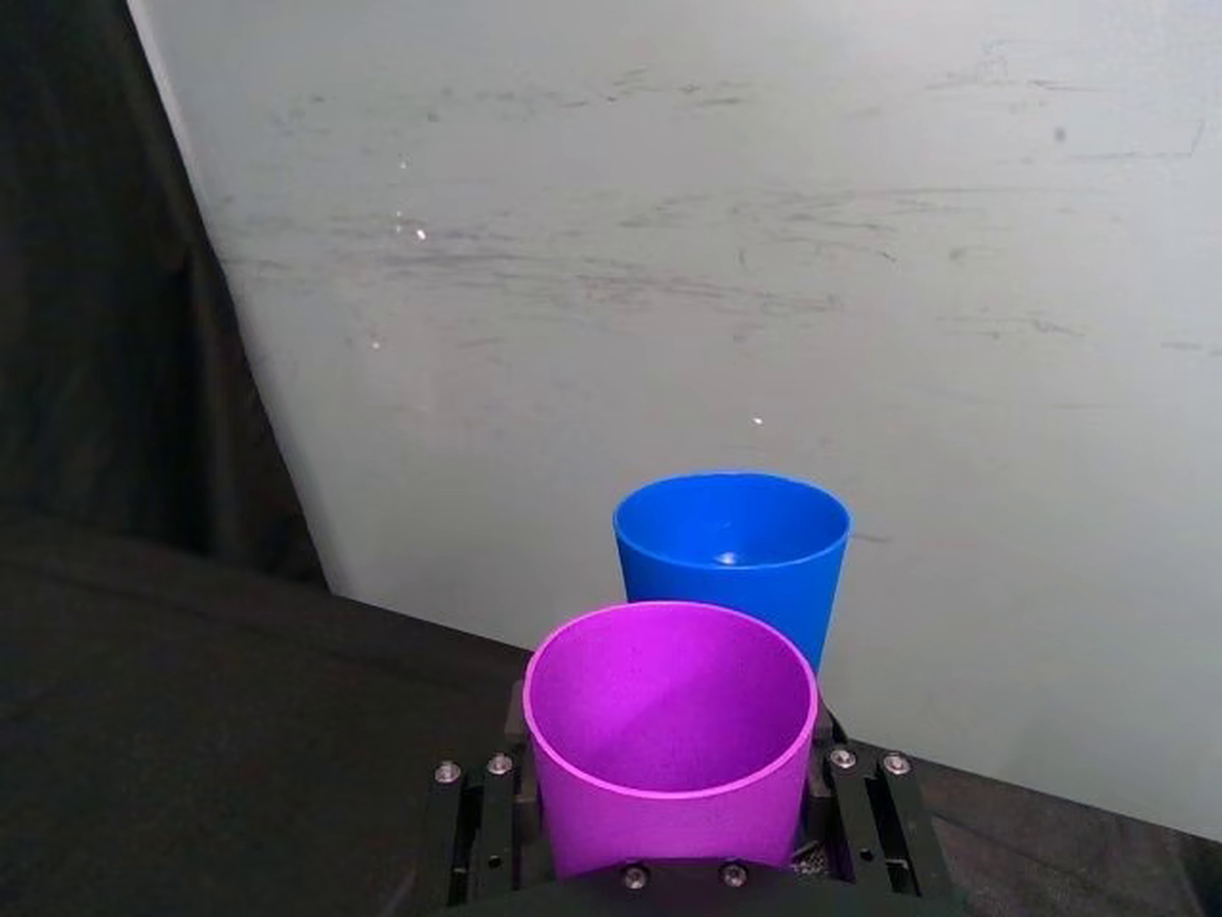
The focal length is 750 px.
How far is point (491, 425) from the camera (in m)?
0.738
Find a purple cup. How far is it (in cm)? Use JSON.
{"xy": [669, 707], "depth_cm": 16.0}
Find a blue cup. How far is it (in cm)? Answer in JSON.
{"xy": [753, 543], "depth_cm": 22.3}
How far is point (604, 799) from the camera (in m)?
0.113
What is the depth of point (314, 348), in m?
0.813
